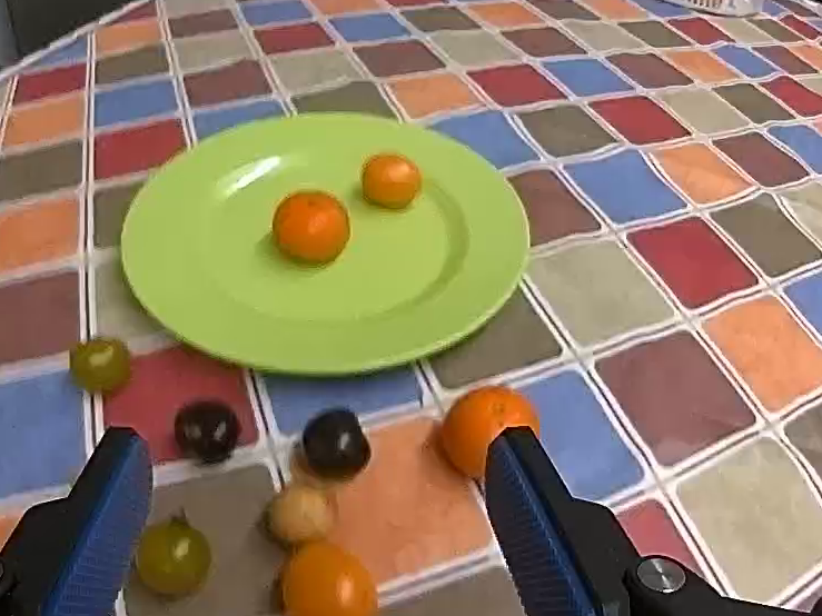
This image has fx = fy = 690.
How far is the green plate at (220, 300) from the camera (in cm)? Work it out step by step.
Physical size ≈ 21.9 cm
Edge pixels: (118, 244), (530, 244)
Size in pixels = 530 - 118 = 412 px
Distance = focal length × physical size / size in pixels = 690 × 21.9 / 412 = 36.7 cm
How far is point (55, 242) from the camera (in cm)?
39.5
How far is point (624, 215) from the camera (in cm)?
40.0
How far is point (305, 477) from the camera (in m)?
0.271
